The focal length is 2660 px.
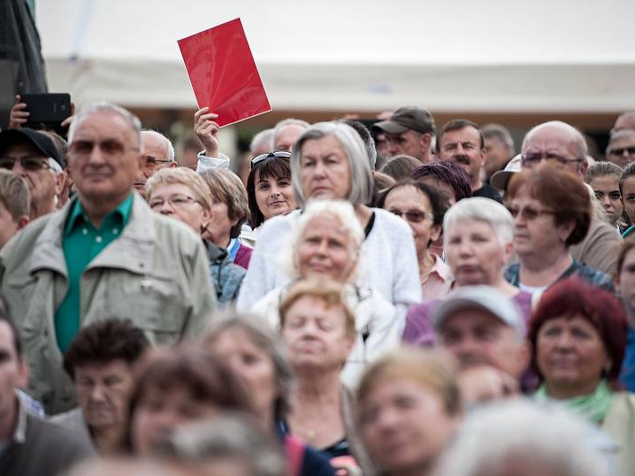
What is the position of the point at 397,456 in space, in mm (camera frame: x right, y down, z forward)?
(231, 628, 7629)

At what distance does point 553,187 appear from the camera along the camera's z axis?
11976mm

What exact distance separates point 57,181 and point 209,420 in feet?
25.6

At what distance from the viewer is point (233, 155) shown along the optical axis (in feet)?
124

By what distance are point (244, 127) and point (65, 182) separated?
80.6ft

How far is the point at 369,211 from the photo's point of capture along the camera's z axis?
11.9m

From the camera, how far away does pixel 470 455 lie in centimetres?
611

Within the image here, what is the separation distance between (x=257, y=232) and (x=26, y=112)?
1.85 meters

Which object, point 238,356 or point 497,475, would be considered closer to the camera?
point 497,475

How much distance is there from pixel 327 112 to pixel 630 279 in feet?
48.2

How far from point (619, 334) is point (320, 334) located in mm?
1134

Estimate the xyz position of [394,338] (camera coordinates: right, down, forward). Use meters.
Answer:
(0.31, 0.40, 10.73)

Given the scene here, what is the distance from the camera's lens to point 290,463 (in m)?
8.45

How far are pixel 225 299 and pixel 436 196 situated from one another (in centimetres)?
148

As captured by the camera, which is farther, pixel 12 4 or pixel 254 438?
pixel 12 4

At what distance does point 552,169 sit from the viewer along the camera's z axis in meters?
12.2

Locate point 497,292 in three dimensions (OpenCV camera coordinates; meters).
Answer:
(0.64, 0.19, 9.48)

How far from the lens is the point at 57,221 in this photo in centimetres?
1127

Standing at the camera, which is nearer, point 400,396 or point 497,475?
point 497,475

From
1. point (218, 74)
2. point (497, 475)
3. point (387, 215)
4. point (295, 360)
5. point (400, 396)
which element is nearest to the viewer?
point (497, 475)

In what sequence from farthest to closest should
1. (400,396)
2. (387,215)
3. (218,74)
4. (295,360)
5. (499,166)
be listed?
(499,166)
(218,74)
(387,215)
(295,360)
(400,396)

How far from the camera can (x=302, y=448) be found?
8625mm

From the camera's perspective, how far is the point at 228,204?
14367mm
